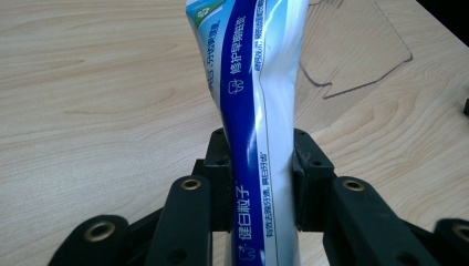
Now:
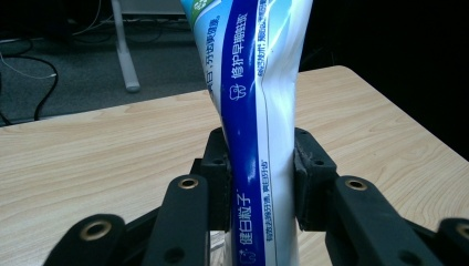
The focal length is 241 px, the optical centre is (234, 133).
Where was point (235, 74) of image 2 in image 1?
moved
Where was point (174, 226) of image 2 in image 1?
on the gripper
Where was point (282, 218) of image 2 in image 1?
moved
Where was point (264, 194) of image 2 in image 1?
moved
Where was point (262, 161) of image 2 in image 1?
moved
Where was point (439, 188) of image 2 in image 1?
[440, 61]
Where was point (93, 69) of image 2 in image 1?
out of view
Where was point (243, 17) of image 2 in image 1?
moved
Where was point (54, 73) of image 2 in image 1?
out of view
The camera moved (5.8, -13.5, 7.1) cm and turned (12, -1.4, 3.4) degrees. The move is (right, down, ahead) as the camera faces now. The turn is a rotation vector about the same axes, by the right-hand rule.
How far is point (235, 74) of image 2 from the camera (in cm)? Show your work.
In image 1: it moved, so can't triangulate
Depth ≈ 7.9 cm
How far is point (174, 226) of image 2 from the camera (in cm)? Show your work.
In image 1: it moves with the camera, so can't triangulate
Depth ≈ 5.7 cm
